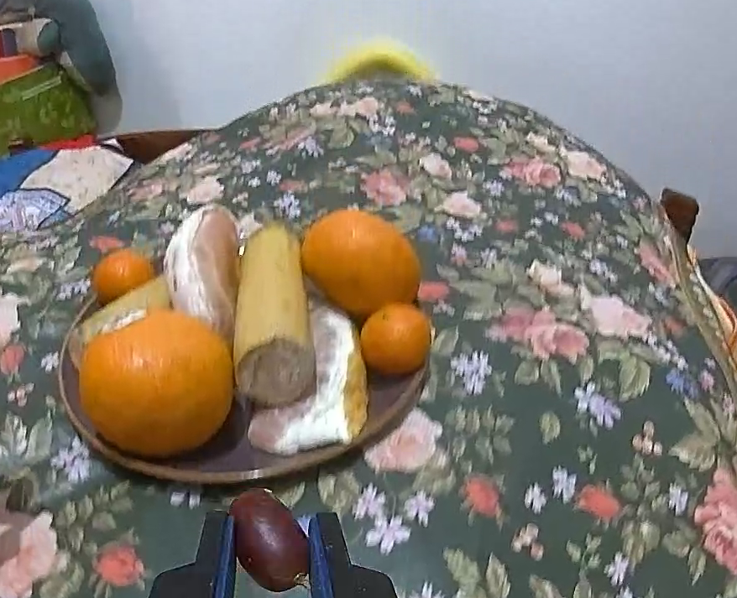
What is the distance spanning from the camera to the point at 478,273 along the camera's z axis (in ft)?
1.182

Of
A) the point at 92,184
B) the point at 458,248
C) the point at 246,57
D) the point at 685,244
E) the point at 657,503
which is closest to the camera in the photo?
the point at 657,503

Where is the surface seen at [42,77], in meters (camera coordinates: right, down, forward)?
(-0.970, -0.772, 1.319)

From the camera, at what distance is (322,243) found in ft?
0.855

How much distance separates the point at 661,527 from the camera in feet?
0.676

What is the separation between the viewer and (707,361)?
1.044 feet

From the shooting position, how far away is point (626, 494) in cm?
21.8

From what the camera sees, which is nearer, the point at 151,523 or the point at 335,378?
the point at 151,523

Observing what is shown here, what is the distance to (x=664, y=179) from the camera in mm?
1347

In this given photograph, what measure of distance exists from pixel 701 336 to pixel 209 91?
1.552 metres

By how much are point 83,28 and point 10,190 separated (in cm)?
82.8

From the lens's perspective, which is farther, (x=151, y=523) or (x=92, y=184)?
(x=92, y=184)

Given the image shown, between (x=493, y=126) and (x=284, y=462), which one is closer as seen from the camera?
(x=284, y=462)

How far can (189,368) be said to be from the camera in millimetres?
191

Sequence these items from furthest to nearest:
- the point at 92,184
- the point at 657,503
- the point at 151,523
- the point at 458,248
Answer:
1. the point at 92,184
2. the point at 458,248
3. the point at 657,503
4. the point at 151,523

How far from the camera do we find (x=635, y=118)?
1.277 metres

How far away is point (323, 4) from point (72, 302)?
131.8 cm

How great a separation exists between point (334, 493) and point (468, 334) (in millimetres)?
128

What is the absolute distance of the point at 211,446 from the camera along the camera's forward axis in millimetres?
210

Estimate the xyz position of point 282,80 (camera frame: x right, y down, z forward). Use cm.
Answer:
(-22.8, -67.1, 147.0)

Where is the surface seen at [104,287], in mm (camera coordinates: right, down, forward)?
(-149, -11, 271)

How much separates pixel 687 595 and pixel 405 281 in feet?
0.677

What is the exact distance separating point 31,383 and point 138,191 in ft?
1.139
